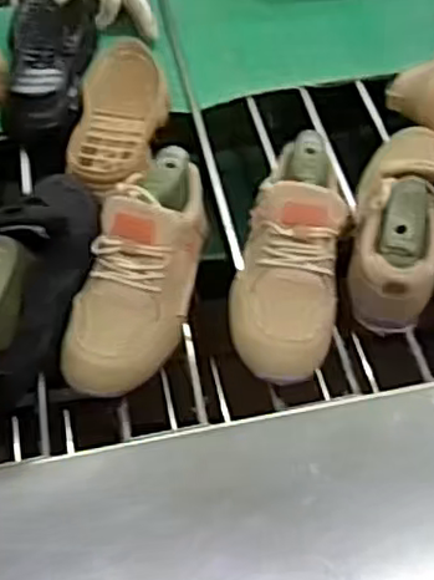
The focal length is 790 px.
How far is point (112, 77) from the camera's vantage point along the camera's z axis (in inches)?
38.17

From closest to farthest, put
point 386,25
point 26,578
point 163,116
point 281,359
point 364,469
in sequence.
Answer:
1. point 26,578
2. point 364,469
3. point 281,359
4. point 163,116
5. point 386,25

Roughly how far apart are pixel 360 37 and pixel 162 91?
28.2 cm

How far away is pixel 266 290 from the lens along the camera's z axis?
2.346ft

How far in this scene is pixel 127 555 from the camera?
0.570 m

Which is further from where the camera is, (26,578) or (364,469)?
(364,469)

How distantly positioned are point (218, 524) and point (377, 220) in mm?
320

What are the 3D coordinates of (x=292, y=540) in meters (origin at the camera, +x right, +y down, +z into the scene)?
(0.057, 0.187, 0.579)

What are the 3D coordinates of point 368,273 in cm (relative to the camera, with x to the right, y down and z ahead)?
(13.5, -1.4, 70.8)

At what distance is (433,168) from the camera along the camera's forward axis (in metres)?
0.735

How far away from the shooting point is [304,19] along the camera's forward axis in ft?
3.618

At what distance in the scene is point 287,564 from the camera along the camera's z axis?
0.568 metres

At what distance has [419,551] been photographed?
1.895 ft

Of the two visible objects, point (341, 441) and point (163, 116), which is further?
point (163, 116)

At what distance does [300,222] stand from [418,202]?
4.32 inches

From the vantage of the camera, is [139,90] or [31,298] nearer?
[31,298]

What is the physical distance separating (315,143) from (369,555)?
1.307ft

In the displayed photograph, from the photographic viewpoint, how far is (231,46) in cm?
106.8

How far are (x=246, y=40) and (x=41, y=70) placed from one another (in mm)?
277

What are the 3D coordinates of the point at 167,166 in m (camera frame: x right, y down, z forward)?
(-0.047, -0.117, 0.765)

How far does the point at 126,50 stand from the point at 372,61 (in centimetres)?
30.9

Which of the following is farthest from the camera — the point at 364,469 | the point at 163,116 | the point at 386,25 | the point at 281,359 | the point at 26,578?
the point at 386,25

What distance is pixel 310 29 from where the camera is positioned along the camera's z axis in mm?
1081
